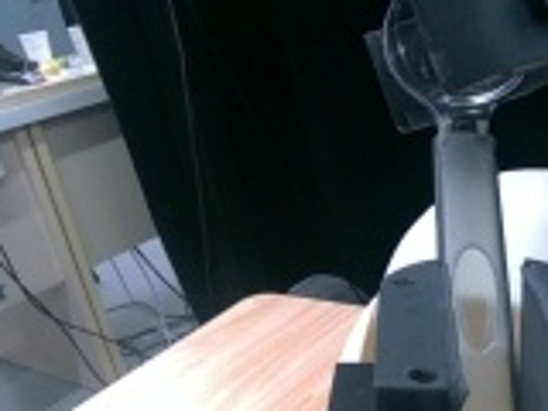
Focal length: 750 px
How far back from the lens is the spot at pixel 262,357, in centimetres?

Around 63 cm

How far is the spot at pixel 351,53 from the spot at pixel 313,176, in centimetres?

Around 32 cm

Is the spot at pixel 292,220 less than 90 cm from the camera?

No

